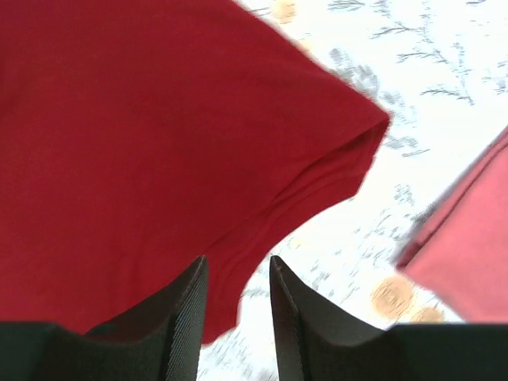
If the gripper moves 0.2 m in the direction it points, is it still short of the floral cloth located at column 441, row 62, or not?
No
How far should the end effector advance along its axis to be level with the fabric located at column 138, row 137 (m)? Digits only.
0.117
Left or right of the claw is the fabric located at column 138, row 137?
left
Is the floral cloth located at column 441, row 62 located at the right of the gripper, in this picture?
Yes
